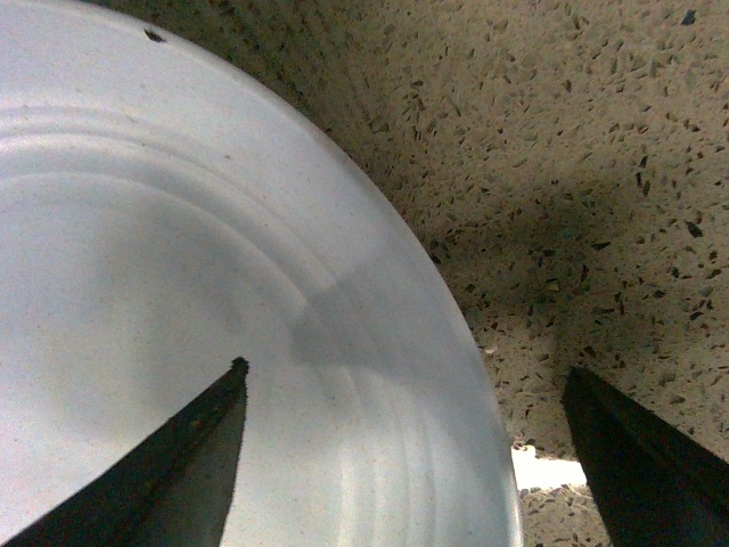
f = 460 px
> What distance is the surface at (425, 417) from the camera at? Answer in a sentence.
The surface at (425, 417) sits about 10 cm away.
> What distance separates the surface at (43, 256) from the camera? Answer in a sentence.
It's 11 cm away.
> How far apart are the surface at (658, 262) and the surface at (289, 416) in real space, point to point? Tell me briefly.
approx 9 cm
